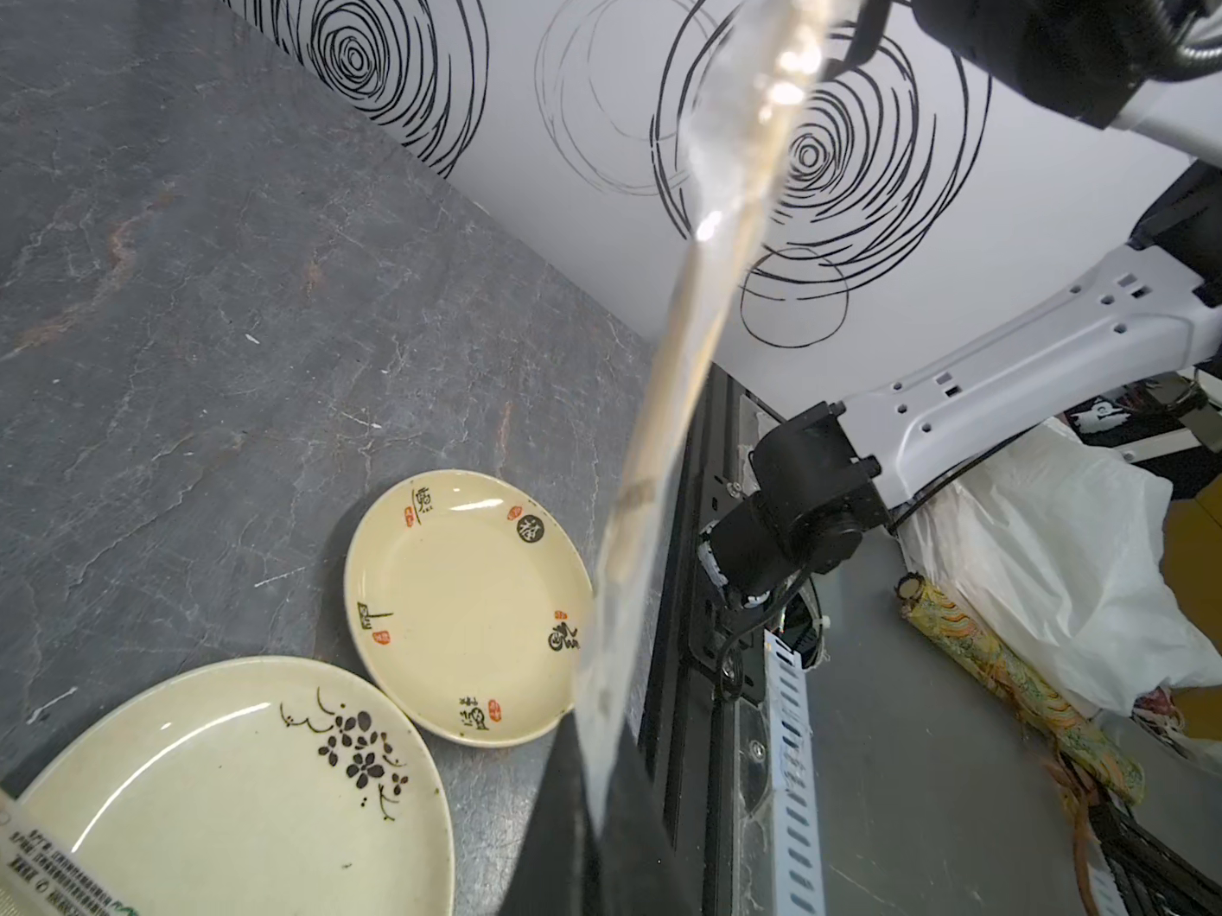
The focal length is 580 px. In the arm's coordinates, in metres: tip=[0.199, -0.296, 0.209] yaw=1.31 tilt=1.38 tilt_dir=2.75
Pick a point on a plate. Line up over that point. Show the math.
Plate: pixel (470, 601)
Going straight down, the gripper lands: below the image
Error right in the image ~ 0.048 m
Error up in the image ~ 0.144 m
Image right, in the arm's axes = (cos(yaw), sin(yaw)) = (cos(1.31), sin(1.31)) = (0.258, 0.966)
Image up, in the arm's axes = (-sin(yaw), cos(yaw)) = (-0.966, 0.258)
Move = error right * image right + error up * image up = 0.048 * (0.258, 0.966) + 0.144 * (-0.966, 0.258) = (-0.127, 0.084) m
New position = tip + move = (0.199, -0.296) + (-0.127, 0.084) = (0.072, -0.212) m
Length of the move = sqrt((-0.127)**2 + 0.084**2) = 0.152 m
Lined up before the move (within 0.02 m)? 0.152 >= 0.02, so no
